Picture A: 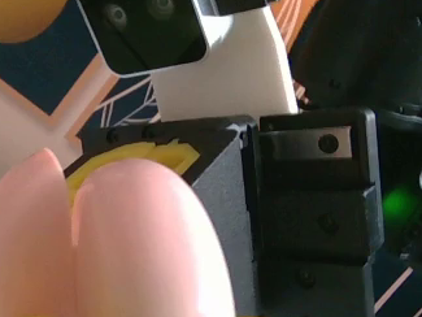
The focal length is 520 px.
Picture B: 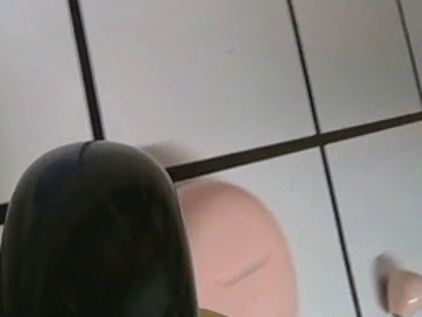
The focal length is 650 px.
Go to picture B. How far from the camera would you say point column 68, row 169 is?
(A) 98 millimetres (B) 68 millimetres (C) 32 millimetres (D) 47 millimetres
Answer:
(B)
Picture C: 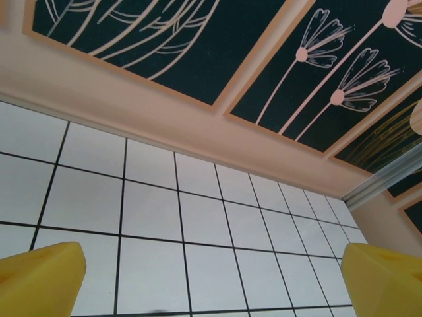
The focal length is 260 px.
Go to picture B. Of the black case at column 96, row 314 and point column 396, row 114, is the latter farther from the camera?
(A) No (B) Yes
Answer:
(B)
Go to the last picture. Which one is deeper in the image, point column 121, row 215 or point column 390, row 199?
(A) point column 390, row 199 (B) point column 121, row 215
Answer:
(A)
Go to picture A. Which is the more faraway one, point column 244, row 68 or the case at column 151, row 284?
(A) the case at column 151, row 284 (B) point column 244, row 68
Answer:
(B)
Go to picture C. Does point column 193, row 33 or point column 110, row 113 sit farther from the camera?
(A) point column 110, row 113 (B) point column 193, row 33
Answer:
(A)
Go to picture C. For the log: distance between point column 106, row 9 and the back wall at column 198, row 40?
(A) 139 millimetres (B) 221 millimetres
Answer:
(A)
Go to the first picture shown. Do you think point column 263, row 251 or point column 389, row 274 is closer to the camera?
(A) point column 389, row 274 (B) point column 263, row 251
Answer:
(B)
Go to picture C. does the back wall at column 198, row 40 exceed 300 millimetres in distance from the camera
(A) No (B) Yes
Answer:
(B)
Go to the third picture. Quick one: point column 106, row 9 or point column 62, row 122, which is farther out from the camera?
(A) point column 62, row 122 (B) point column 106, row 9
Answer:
(A)
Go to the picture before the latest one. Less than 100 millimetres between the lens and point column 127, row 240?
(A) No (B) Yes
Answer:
(B)
